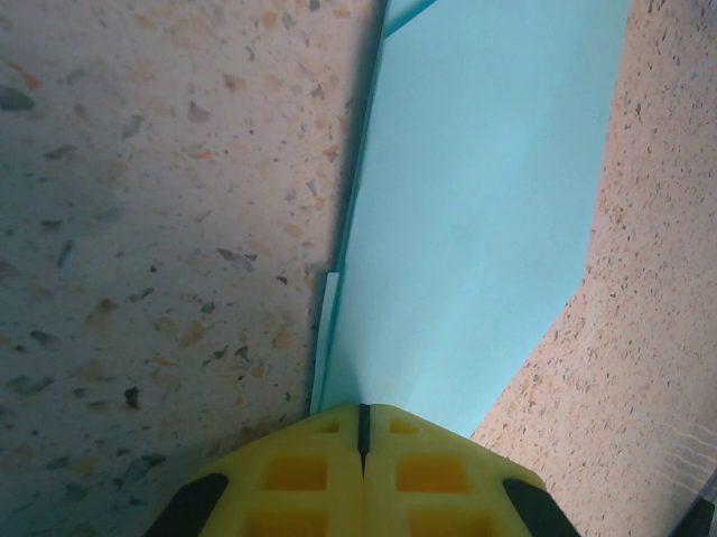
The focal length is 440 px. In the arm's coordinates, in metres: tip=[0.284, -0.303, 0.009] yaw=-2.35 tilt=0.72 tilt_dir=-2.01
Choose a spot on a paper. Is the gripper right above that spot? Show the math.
Paper: pixel (462, 263)
Spot straight below the gripper: (356, 421)
Error right in the picture ≈ 0.031 m
Error up in the picture ≈ 0.031 m
Picture right, in the arm's axes = (cos(yaw), sin(yaw)) = (cos(-2.35), sin(-2.35)) = (-0.703, -0.711)
Picture up, in the arm's axes = (-sin(yaw), cos(yaw)) = (0.711, -0.703)
Move = error right * picture right + error up * picture up = 0.031 * (-0.703, -0.711) + 0.031 * (0.711, -0.703) = (0.000, -0.044) m
Goal = tip + move = (0.284, -0.303) + (0.000, -0.044) = (0.284, -0.347) m
Length of the move = sqrt(0.000^2 + (-0.044)^2) = 0.044 m
Lined up (within 0.02 m)? 0.044 >= 0.02, so no
